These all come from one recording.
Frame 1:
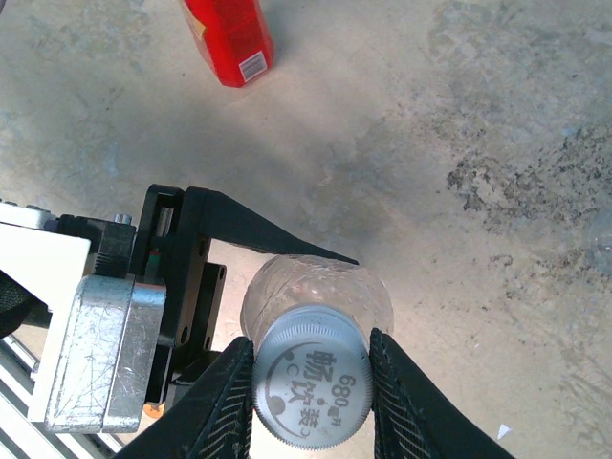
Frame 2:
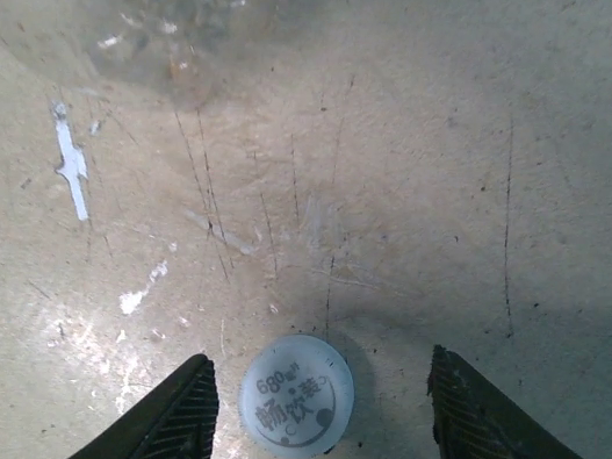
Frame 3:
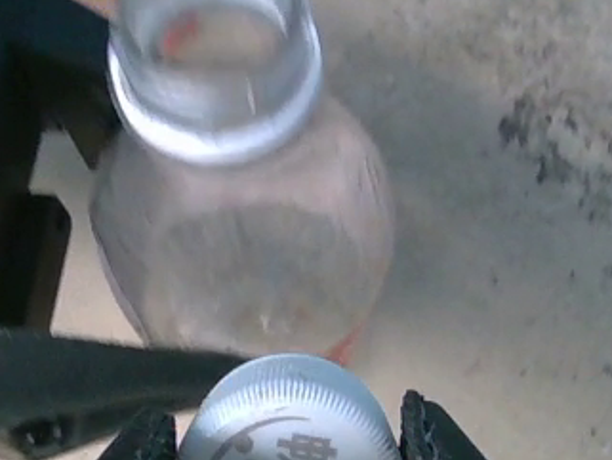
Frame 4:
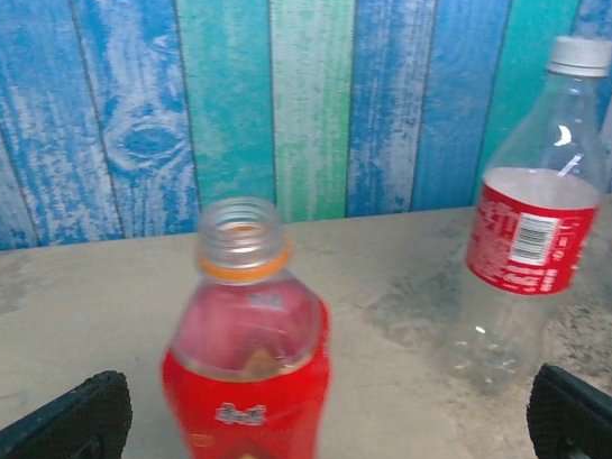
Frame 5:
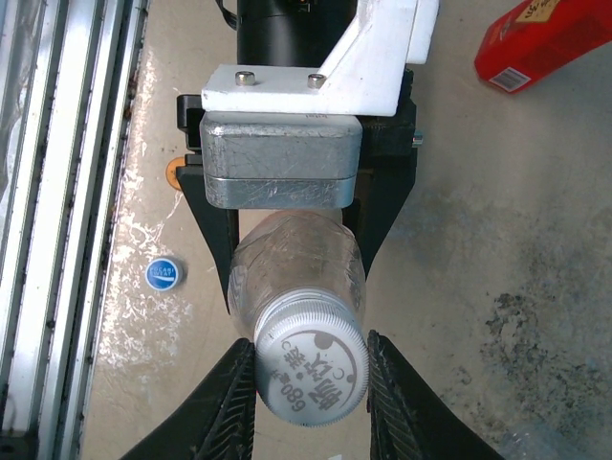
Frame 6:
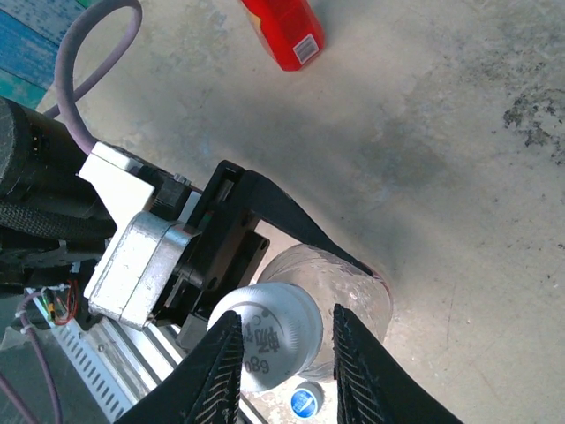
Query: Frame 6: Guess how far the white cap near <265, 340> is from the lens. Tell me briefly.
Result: Close to 0.102 meters.
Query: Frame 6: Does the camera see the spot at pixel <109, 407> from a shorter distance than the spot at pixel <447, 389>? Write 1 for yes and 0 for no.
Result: 0
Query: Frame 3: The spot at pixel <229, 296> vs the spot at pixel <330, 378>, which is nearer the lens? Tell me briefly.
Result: The spot at pixel <330, 378> is in front.
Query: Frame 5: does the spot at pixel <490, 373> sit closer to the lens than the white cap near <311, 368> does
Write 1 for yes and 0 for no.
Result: 0
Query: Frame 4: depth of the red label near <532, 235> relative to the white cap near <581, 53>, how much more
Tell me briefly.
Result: 0.034 meters behind.
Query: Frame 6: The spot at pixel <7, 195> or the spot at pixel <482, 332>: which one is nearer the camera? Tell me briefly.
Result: Closer: the spot at pixel <7, 195>
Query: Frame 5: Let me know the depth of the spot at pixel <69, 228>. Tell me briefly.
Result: The camera is 0.334 meters from the spot at pixel <69, 228>.
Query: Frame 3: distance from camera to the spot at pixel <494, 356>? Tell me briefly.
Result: 0.340 meters from the camera.
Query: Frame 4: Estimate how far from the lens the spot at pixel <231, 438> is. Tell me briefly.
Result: About 0.153 meters.
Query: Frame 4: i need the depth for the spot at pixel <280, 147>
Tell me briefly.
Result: Depth: 0.541 meters.
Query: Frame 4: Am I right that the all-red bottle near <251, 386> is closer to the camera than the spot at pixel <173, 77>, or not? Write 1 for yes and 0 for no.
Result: 1
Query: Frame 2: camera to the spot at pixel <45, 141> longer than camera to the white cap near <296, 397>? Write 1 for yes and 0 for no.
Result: 1
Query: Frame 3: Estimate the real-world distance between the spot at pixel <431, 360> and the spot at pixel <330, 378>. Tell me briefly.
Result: ~0.252 meters
